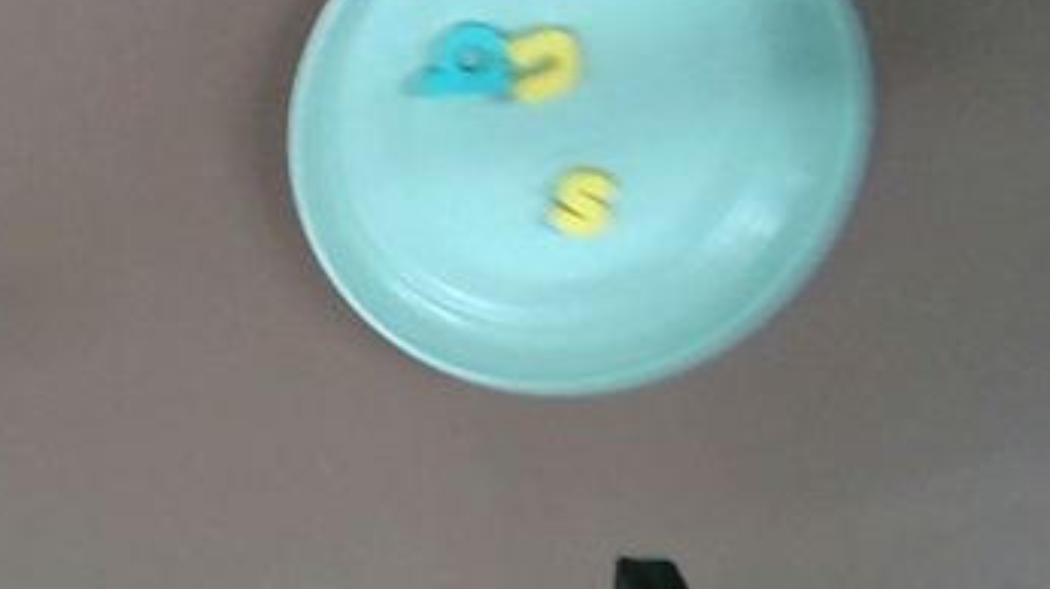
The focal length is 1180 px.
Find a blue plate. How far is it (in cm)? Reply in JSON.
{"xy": [717, 104], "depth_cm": 42.2}
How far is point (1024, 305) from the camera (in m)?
0.464
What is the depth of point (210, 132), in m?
0.430
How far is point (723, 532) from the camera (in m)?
0.505
